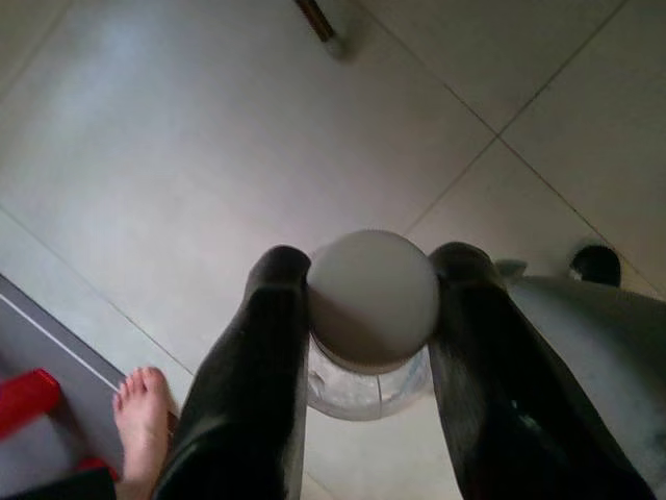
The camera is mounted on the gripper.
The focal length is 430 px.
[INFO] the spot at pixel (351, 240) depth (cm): 8.8
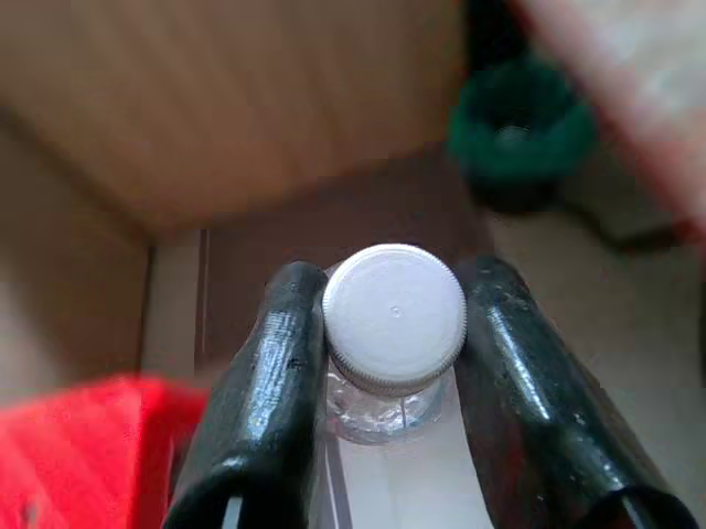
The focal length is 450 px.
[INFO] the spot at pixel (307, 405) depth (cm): 6.0
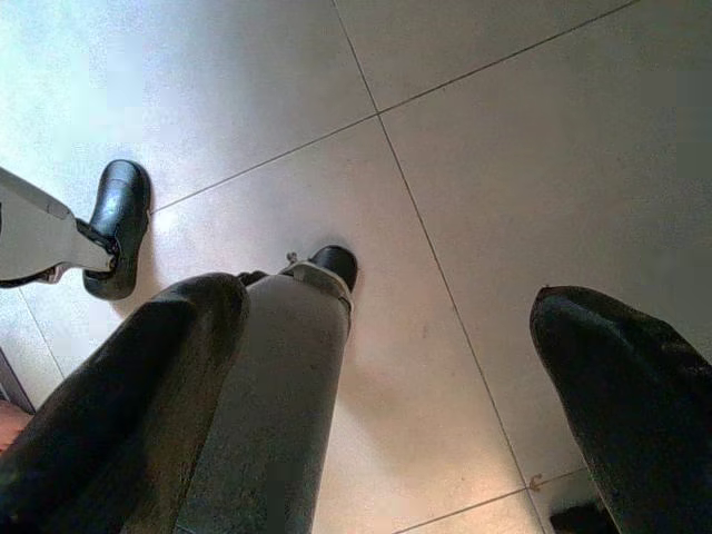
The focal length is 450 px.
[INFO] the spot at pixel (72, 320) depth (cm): 64.6
